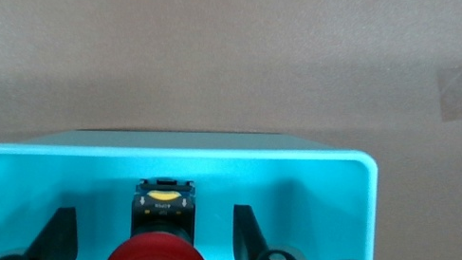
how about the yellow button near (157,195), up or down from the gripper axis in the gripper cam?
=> up
